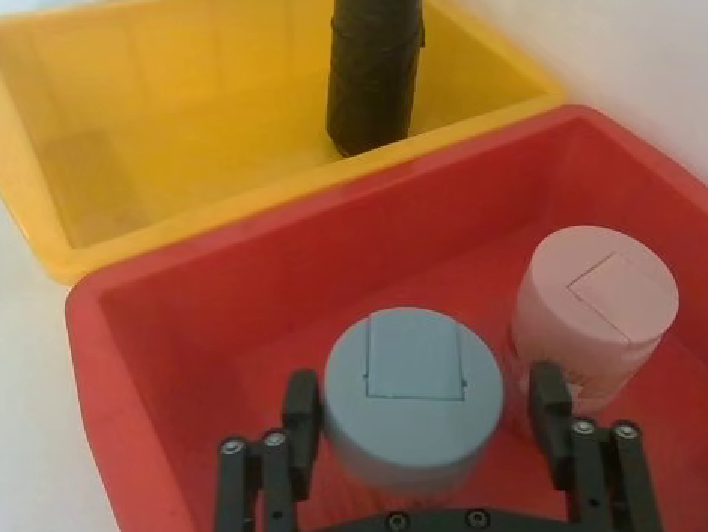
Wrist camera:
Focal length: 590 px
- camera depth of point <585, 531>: 10.8 centimeters.
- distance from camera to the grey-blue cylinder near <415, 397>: 16.2 centimeters.
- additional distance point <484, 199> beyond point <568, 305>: 8.8 centimeters.
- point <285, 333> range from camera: 25.7 centimeters.
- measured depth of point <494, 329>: 26.3 centimeters.
